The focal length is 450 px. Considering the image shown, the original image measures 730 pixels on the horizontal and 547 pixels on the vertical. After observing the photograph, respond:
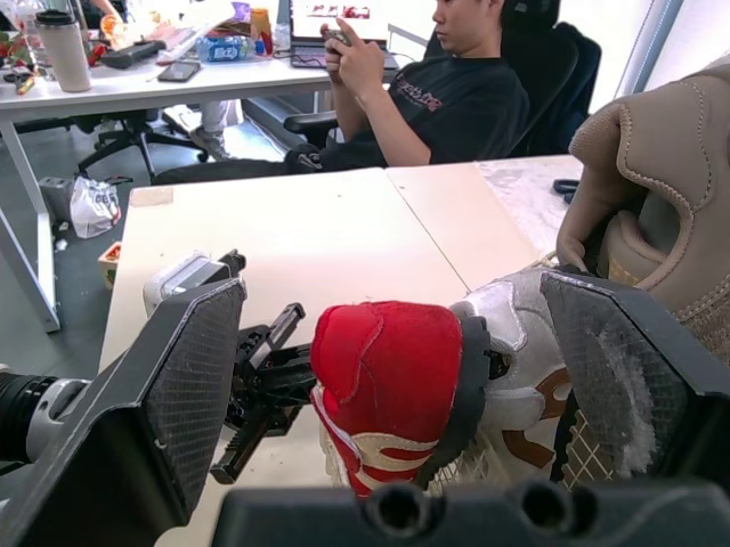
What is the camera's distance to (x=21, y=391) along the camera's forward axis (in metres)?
0.324

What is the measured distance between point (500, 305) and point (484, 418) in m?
0.049

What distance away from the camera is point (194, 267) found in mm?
282

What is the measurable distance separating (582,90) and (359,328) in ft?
3.661

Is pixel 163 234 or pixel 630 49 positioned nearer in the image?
pixel 163 234

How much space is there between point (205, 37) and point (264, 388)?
4.348ft

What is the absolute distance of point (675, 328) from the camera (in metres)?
0.070

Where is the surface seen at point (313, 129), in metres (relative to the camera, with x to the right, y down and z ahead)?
(-0.135, -0.366, 1.139)

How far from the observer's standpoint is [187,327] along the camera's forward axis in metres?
0.074

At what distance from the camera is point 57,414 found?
12.62 inches

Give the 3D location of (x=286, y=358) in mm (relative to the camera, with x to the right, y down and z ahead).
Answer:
(-51, 56, 286)

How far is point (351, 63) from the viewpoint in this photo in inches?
35.43

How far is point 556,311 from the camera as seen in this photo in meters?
0.100

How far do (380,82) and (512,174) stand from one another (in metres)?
0.352

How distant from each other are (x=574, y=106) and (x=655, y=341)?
1.161m

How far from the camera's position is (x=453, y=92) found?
3.082ft

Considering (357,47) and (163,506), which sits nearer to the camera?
(163,506)

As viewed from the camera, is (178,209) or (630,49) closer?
(178,209)

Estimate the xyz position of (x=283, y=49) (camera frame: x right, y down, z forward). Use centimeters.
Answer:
(-26.8, -72.3, 143.6)

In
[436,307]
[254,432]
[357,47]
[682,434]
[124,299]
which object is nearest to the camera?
[682,434]

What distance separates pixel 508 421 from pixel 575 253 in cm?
8.9

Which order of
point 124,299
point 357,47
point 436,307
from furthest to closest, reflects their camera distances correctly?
point 357,47 → point 124,299 → point 436,307

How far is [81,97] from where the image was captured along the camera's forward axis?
1.015 metres
